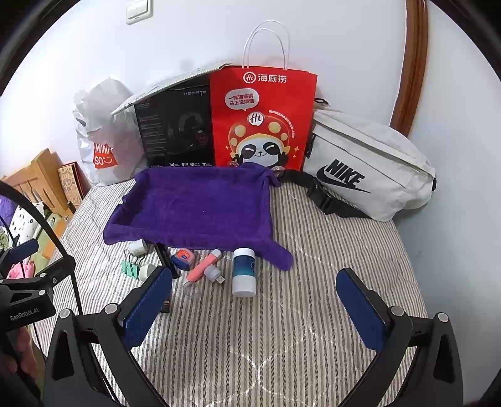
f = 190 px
Q1. How far does the bed at <313, 328> lie from the point of view of this shot (metres)? A rough figure will do. Digits only.
A1. 0.25

Q2. 0.02 m wide hole, the blue-and-white bottle at <243, 271> pass or not
A2. No.

Q3. Give me the depth of the blue-and-white bottle at <243, 271>. Answer in metres. A rough figure will do. Digits only.
A3. 0.28

